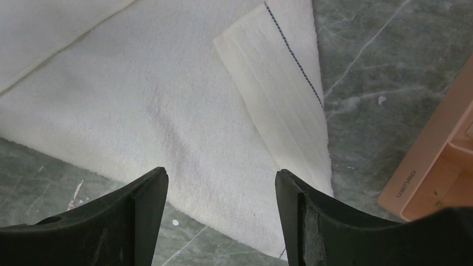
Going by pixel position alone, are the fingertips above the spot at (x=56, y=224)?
Yes.
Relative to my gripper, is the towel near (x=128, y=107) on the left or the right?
Left, as far as I can tell.
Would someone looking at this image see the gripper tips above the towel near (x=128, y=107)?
No.
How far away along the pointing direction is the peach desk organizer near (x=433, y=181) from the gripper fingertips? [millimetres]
About 68 mm, forward only.
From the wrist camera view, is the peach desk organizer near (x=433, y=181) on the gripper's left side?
No.
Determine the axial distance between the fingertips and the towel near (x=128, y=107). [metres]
Around 0.133 m to go.
